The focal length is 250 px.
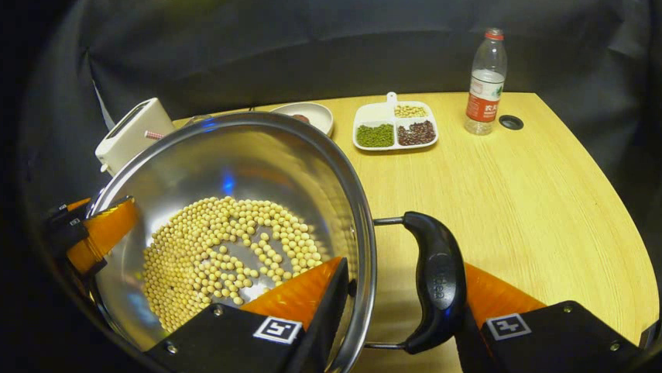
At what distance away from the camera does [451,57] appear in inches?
17.01

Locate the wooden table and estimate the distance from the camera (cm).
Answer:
(526, 199), 28.0 cm

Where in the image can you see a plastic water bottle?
(486, 82)

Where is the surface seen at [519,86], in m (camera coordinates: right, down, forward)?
(0.461, -0.278, 0.438)

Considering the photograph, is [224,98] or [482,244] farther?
[224,98]

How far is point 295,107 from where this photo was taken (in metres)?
0.549

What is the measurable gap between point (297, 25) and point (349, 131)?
29.7 cm

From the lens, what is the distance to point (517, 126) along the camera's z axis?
0.383 m

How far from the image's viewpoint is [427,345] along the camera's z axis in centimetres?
8.2

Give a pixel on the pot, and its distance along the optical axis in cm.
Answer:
(233, 183), 23.4 cm

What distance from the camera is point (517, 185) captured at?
0.301 metres

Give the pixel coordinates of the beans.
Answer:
(225, 253)

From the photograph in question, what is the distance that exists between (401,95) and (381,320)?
1.729 ft

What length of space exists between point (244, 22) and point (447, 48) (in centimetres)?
47.6

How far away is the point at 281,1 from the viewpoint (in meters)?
0.390

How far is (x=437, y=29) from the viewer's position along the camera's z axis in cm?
38.5

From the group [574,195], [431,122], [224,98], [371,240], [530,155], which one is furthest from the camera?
[224,98]

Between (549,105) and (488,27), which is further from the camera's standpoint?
(549,105)

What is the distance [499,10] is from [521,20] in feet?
0.205

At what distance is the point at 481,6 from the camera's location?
0.309m

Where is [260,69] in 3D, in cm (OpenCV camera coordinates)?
(-19.2, -31.5, 54.0)
